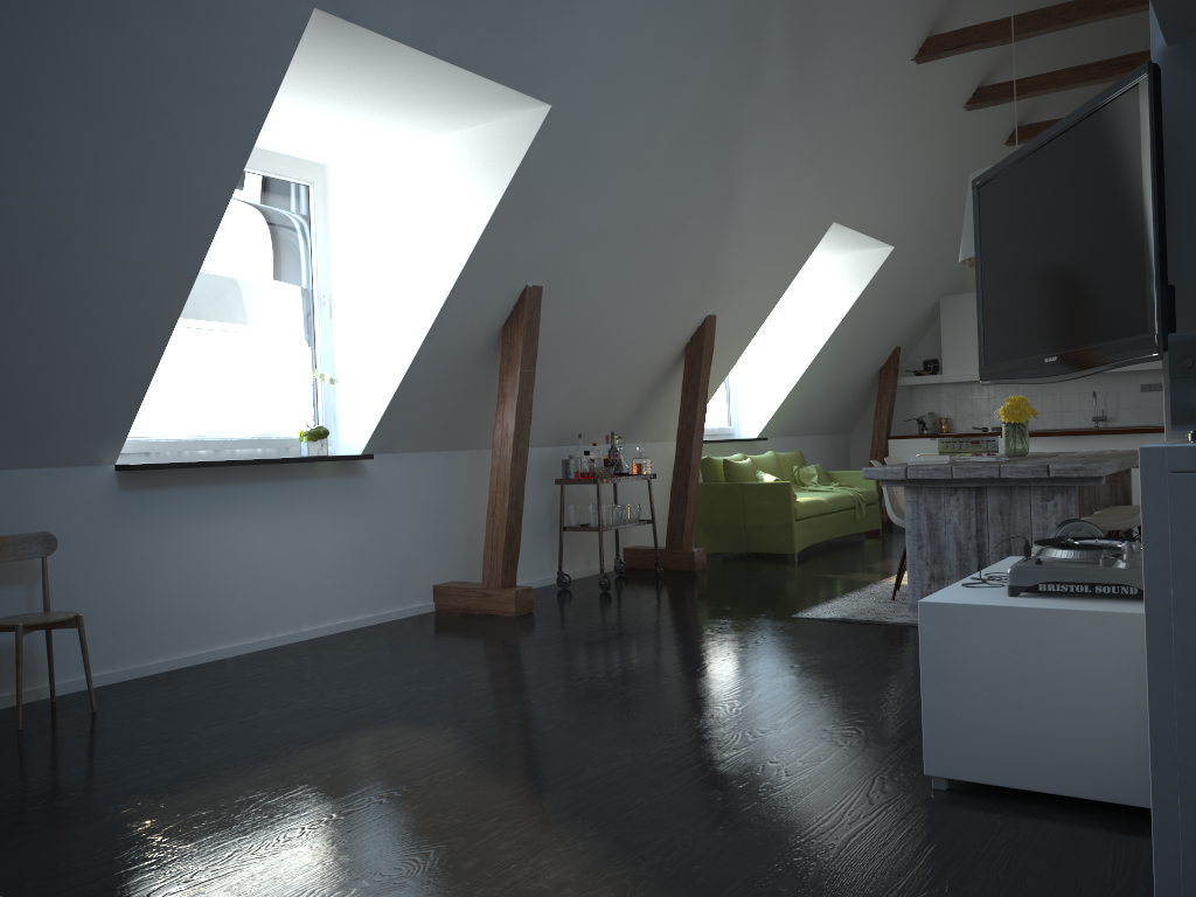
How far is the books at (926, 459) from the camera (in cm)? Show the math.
Opposite edges: (909, 460), (950, 460)
Physical size: about 22.2 cm
Size in the image = 950 - 909 = 41 px
Focal length: about 1040 px
Depth = focal length * physical size / size in the image = 1040 * 22.2 / 41 = 563.1 cm
